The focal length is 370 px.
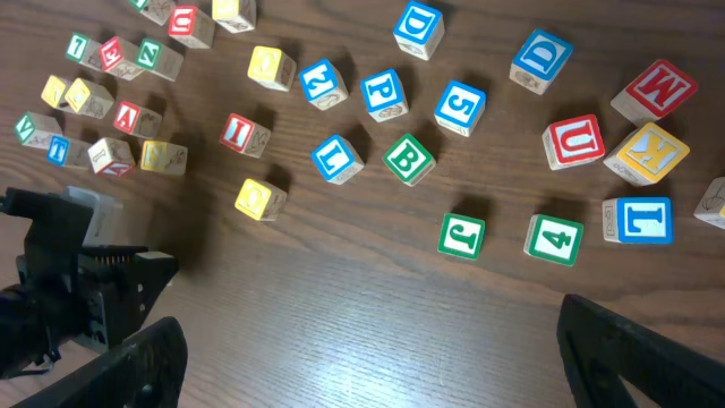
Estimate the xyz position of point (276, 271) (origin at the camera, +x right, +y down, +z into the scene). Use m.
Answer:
(-0.079, 0.067, 0.354)

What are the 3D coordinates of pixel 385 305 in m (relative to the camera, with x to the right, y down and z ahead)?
(0.024, 0.090, 0.319)

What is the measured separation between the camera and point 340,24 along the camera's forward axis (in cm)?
34.7

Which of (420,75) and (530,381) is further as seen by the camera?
(420,75)

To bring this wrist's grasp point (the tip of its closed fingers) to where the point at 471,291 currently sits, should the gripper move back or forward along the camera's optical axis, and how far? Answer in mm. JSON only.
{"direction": "forward", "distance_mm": 204}

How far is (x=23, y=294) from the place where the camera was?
0.27 meters

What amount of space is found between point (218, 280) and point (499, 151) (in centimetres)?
29.4

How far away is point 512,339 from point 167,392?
26.8 cm

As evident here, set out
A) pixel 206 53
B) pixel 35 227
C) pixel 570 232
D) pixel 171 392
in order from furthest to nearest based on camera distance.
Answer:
1. pixel 206 53
2. pixel 35 227
3. pixel 570 232
4. pixel 171 392

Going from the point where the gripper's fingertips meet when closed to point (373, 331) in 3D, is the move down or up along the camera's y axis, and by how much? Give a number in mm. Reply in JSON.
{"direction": "down", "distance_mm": 78}

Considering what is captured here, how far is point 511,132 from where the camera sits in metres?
0.30

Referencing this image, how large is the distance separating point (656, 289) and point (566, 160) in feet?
0.37

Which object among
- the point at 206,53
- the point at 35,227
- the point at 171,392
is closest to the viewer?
the point at 171,392

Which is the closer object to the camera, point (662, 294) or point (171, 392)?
point (171, 392)

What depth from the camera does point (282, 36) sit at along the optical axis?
36.6 centimetres

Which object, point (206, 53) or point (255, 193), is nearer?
point (255, 193)

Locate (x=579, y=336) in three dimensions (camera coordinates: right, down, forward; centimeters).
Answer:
(5.2, 3.1, 8.5)

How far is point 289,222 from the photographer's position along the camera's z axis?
0.35m

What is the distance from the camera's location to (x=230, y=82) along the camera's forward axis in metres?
0.38

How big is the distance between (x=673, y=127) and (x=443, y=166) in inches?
6.48

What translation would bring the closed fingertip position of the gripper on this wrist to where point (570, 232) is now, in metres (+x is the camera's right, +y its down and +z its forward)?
(0.146, -0.014, 0.157)

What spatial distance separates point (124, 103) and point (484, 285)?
40.0cm

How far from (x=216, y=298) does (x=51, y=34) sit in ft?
1.37

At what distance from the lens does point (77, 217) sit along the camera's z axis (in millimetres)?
275

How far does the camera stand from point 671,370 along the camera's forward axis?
6.1 centimetres

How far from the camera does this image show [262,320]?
0.36 meters

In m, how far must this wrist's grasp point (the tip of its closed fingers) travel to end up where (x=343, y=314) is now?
0.24
